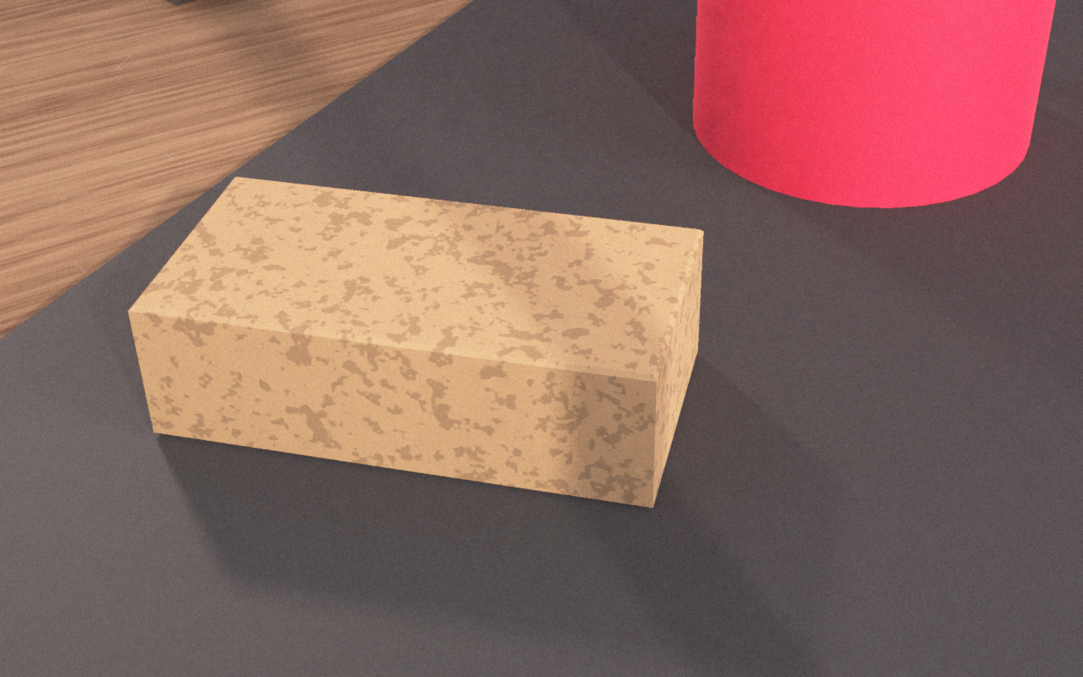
I want to know how far point [164, 283] is from the camera. In centimetres, please. Reply in plain English.
Somewhere near 28 cm.

Which is closer: the box @ [426, 337], point [71, 364]? Reply in plain English.
The box @ [426, 337].

Tell me the distance between the camera and point [1069, 514]. In centimetres, please. Reply in plain English.
Close to 27 cm.

Depth reading at point [962, 15] in centimetres? Reply in plain English.
Depth: 32 cm.

Please tell me the depth of point [832, 401] as seen from the camera. In centimetres, please. Reply in plain English.
I'd estimate 29 cm.

Point [33, 488] nearer to the lens than point [656, 24]?
Yes.

How far is it from the box @ [426, 337] over to point [33, 488] in centimetres? Reply in plain English.
Close to 8 cm.

